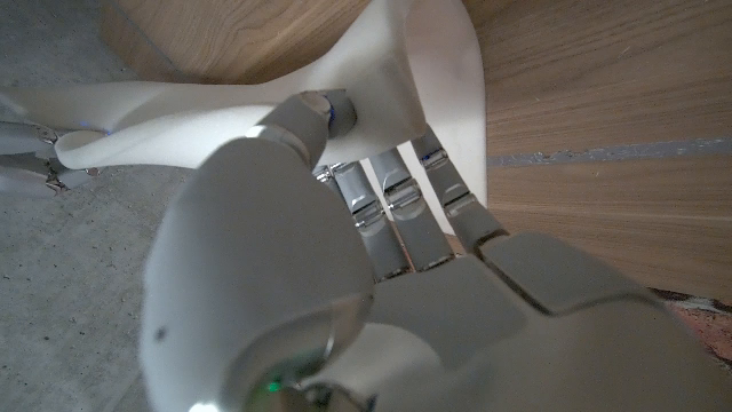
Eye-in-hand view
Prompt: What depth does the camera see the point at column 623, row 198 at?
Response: 30.2 centimeters

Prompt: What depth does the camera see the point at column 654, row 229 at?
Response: 31.3 centimeters

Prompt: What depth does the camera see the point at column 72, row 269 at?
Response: 62.1 centimeters

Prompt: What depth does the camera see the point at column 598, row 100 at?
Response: 24.0 centimeters

